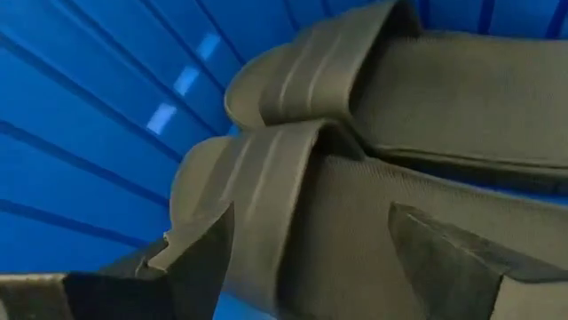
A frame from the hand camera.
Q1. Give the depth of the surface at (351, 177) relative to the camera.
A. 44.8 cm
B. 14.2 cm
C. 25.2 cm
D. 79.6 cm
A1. B

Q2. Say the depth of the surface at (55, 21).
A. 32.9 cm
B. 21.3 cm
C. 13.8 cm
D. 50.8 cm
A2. C

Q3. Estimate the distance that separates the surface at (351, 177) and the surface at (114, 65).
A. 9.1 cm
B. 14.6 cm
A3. B

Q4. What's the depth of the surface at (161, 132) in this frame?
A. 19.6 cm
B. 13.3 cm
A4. A

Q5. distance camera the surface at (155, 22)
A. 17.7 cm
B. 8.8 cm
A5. A

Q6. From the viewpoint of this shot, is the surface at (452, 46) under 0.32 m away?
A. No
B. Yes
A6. B

